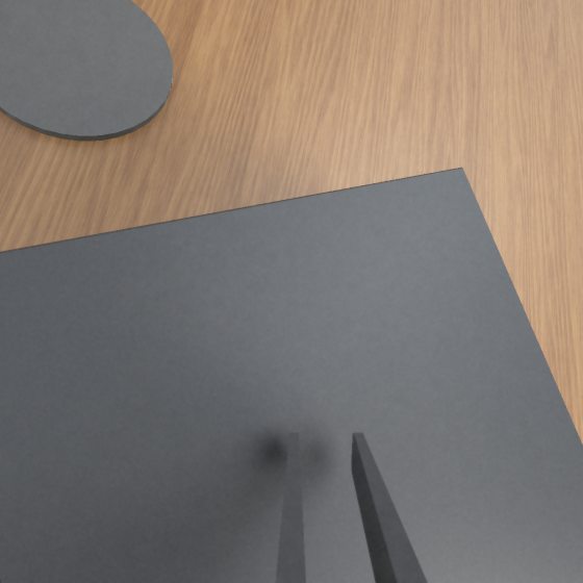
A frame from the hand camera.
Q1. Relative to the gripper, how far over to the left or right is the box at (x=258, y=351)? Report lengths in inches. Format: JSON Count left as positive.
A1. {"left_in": 0.7}

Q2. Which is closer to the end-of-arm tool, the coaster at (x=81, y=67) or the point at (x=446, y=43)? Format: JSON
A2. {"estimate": "coaster at (x=81, y=67)"}

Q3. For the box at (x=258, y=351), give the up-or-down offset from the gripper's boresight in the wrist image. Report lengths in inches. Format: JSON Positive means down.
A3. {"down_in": -0.8}

